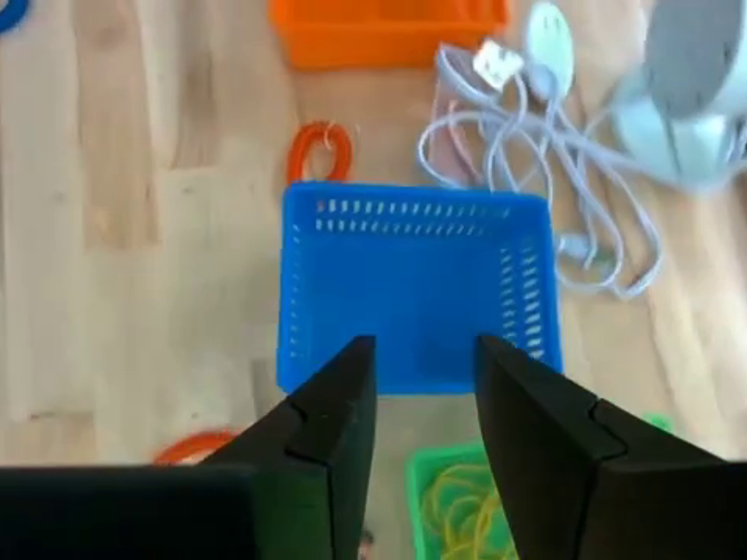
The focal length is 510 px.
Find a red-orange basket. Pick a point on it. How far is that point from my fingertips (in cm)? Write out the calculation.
Where the fingertips would meet: pixel (437, 366), depth ≈ 10.9 cm
Red-orange basket: pixel (340, 33), depth ≈ 31.6 cm
Ahead = object depth - fingertip depth = 31.6 - 10.9 = 20.7 cm
Right of the fingertips ≈ -4.1 cm
Down from the fingertips ≈ -17.2 cm
Distance = √(ahead² + right² + down²) = √(20.7² + (-4.1)² + (-17.2)²) = 27.2 cm
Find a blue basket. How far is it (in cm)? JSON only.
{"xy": [416, 265], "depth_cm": 33.5}
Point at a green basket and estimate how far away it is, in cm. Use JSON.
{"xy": [433, 459], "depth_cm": 26.0}
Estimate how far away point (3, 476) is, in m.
0.035
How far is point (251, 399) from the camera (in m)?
0.302
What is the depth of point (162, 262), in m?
0.311
